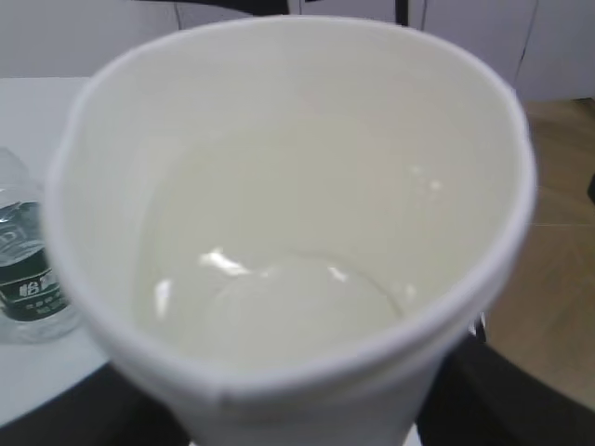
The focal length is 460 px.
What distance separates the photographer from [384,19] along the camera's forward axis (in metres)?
1.514

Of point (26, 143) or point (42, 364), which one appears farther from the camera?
point (26, 143)

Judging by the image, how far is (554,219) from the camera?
1483 millimetres

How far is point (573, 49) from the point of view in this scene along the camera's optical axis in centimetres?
178.7

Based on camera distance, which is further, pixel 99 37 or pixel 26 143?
pixel 99 37

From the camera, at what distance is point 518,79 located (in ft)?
5.991

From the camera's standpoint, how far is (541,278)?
1310 millimetres

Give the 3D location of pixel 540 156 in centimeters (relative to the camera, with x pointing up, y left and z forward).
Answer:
(19.2, -90.8, 172.4)

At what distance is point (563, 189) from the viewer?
1.588m

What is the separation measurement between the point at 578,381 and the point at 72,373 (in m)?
1.138

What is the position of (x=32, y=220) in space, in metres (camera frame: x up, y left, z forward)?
(-0.008, 0.170, 0.295)

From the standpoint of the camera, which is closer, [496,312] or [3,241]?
[3,241]

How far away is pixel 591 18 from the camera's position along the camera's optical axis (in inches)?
67.38

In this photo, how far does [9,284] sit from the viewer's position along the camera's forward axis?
28.0cm

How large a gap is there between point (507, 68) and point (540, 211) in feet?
2.001

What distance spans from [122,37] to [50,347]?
110.1 centimetres

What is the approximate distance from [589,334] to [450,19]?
1.085 m
